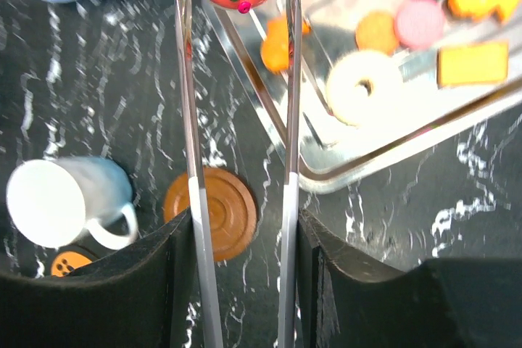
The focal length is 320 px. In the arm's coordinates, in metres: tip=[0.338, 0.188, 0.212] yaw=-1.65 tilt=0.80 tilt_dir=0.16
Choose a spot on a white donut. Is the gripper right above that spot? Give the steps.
White donut: pixel (367, 67)
Going straight down, the gripper lands at: (294, 175)
Offset right in the picture ≈ 0.069 m
Offset up in the picture ≈ 0.103 m
Picture right, in the arm's axes = (cos(yaw), sin(yaw)) = (cos(-1.65), sin(-1.65)) = (-0.079, -0.997)
Picture up, in the arm's axes = (-sin(yaw), cos(yaw)) = (0.997, -0.079)
Move = offset right · picture right + offset up · picture up = 0.069 · (-0.079, -0.997) + 0.103 · (0.997, -0.079) = (0.097, -0.077) m
New position = tip + move = (0.338, 0.188) + (0.097, -0.077) = (0.435, 0.111) m
Distance to move = √(0.097² + (-0.077)²) = 0.124 m
Lined up (within 0.02 m)? 0.124 ≥ 0.02, so no
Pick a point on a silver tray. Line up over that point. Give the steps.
Silver tray: pixel (346, 151)
Going straight down, the gripper lands at: (294, 175)
Offset right in the picture ≈ 0.053 m
Offset up in the picture ≈ 0.025 m
Picture right, in the arm's axes = (cos(yaw), sin(yaw)) = (cos(-1.65), sin(-1.65)) = (-0.079, -0.997)
Picture up, in the arm's axes = (-sin(yaw), cos(yaw)) = (0.997, -0.079)
Move = offset right · picture right + offset up · picture up = 0.053 · (-0.079, -0.997) + 0.025 · (0.997, -0.079) = (0.021, -0.055) m
New position = tip + move = (0.338, 0.188) + (0.021, -0.055) = (0.359, 0.133) m
Distance to move = √(0.021² + (-0.055)²) = 0.059 m
Already lined up (within 0.02 m)? 0.059 ≥ 0.02, so no
